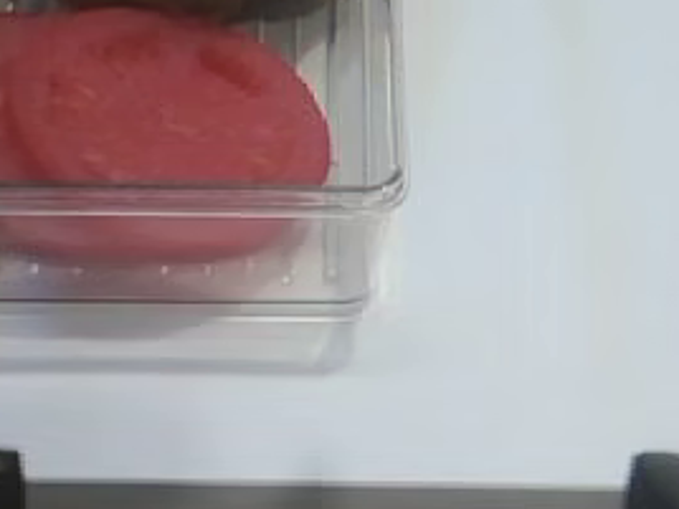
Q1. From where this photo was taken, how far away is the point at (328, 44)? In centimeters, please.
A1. 36.9

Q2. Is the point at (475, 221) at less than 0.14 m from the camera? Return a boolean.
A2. false

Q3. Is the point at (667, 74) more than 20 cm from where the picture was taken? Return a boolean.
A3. true

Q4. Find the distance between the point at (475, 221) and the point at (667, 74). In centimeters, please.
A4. 8.2

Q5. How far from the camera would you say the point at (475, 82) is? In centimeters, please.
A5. 36.5

